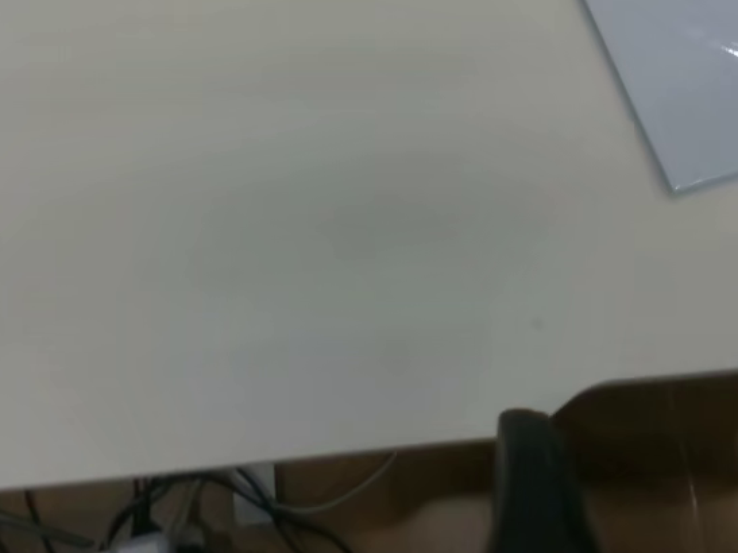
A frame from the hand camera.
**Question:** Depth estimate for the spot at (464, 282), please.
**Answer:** 0.481 m

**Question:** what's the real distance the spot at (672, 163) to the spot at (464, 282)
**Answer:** 0.146 m

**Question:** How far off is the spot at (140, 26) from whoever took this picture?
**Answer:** 0.538 m

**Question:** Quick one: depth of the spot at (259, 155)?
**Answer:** 0.509 m

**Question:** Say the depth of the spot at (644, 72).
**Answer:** 0.515 m

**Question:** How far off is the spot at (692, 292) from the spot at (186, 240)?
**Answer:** 0.296 m

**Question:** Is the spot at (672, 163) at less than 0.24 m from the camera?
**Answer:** no

